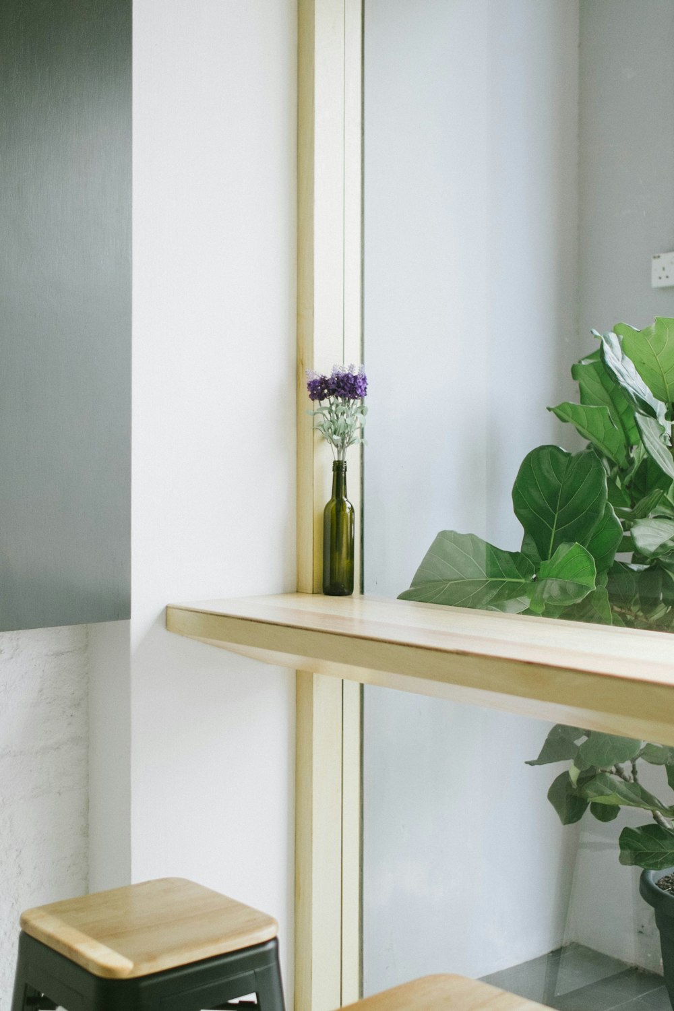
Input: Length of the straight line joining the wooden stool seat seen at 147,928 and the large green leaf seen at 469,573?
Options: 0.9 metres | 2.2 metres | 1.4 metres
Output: 0.9 metres
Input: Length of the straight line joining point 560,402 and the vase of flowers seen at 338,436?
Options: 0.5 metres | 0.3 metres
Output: 0.5 metres
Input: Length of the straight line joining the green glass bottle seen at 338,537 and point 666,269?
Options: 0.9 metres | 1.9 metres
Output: 0.9 metres
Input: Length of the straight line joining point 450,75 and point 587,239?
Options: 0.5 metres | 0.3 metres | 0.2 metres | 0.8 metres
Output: 0.5 metres
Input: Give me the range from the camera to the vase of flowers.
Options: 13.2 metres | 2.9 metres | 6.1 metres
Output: 2.9 metres
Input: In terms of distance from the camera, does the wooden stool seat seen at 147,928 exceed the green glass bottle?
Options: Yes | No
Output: No
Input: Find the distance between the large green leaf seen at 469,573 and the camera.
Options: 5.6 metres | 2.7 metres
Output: 2.7 metres
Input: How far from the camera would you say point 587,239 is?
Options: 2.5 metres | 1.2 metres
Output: 2.5 metres
